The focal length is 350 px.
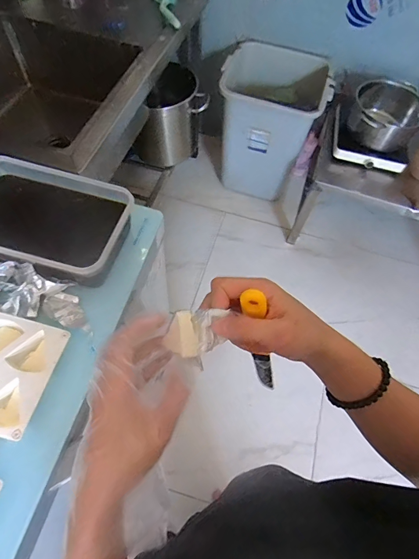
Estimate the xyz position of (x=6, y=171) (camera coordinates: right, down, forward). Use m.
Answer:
(-0.338, -0.180, 0.585)

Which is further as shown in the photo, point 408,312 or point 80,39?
point 408,312

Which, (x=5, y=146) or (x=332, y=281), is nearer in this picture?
(x=5, y=146)

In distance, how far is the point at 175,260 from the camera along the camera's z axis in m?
1.477

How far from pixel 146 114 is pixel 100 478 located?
4.059 ft

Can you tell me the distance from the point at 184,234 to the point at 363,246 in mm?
807

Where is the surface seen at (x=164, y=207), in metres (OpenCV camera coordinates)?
(-0.198, -0.320, 1.558)

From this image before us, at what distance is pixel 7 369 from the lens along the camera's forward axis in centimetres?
45.7

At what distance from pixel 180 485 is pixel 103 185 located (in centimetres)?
95.8

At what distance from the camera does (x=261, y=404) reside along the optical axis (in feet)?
3.988

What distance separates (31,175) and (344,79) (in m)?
1.390

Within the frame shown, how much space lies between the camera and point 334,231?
61.88 inches

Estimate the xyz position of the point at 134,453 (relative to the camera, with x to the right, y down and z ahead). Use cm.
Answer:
(-5.0, 11.6, 23.3)

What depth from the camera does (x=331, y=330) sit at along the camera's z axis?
12.08 inches

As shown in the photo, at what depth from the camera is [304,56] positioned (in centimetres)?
137.3

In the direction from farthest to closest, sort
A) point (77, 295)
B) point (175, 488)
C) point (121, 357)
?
point (175, 488) → point (77, 295) → point (121, 357)

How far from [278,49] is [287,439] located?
1.484m

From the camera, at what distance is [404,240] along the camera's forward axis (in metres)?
1.520

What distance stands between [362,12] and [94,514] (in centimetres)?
167.0

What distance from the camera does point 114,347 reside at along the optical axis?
0.877ft

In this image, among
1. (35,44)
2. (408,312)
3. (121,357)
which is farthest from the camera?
(408,312)

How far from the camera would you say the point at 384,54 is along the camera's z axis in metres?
1.416
